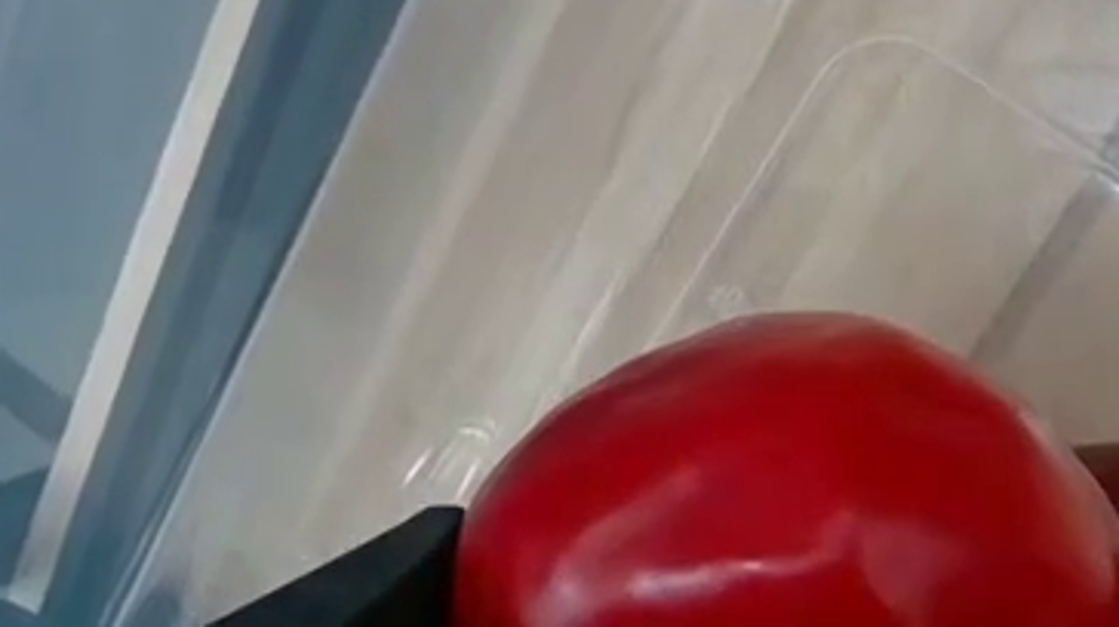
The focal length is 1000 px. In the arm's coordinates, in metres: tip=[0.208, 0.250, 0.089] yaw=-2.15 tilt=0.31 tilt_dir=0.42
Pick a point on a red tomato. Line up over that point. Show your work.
Red tomato: at (791, 508)
Spot straight below the gripper: (792, 548)
Error right in the image: about 0.005 m
Error up in the image: about 0.014 m
Image right, in the arm's axes = (cos(yaw), sin(yaw)) = (cos(-2.15), sin(-2.15)) = (-0.547, -0.837)
Image up, in the arm's axes = (-sin(yaw), cos(yaw)) = (0.837, -0.547)
Move = error right * image right + error up * image up = 0.005 * (-0.547, -0.837) + 0.014 * (0.837, -0.547) = (0.009, -0.012) m
Target = tip + move = (0.208, 0.250) + (0.009, -0.012) = (0.217, 0.238) m
Length of the move = sqrt(0.009^2 + (-0.012)^2) = 0.015 m
Lined up to begin with (within 0.02 m)? 0.015 < 0.02, so yes
